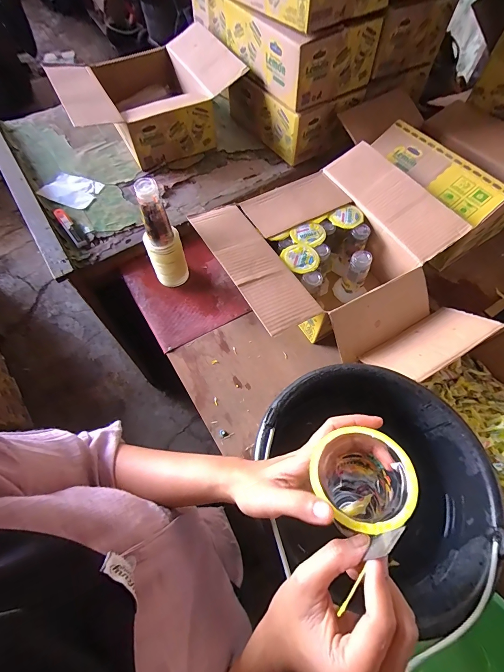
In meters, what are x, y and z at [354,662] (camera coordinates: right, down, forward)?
(0.055, 0.177, 0.168)

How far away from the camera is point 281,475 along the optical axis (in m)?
0.244

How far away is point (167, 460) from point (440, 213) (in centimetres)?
68.2

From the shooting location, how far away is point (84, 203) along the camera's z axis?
81.7 centimetres

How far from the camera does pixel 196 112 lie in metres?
0.842

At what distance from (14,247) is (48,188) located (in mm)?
1124

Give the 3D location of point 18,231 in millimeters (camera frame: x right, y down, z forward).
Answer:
(-1289, -577, 1707)

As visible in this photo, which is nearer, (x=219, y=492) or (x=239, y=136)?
(x=219, y=492)

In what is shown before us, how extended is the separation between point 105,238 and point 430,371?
770mm

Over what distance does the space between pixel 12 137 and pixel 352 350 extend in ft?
3.826

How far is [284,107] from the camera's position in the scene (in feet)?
2.663

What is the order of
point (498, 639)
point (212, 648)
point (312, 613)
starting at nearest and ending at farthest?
point (312, 613)
point (212, 648)
point (498, 639)

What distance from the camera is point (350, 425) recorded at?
0.252m

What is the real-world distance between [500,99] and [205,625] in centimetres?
121.8

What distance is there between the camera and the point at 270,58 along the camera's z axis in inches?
29.99

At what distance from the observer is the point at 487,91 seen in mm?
807

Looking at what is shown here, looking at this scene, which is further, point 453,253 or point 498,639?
point 453,253

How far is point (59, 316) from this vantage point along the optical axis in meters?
1.464

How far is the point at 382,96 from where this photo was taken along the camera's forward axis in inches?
34.49

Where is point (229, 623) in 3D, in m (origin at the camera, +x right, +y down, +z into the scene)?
(-0.021, 0.263, 0.284)

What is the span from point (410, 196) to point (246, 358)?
49.4cm

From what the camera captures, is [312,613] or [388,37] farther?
[388,37]

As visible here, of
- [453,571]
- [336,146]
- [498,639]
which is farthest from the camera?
[336,146]
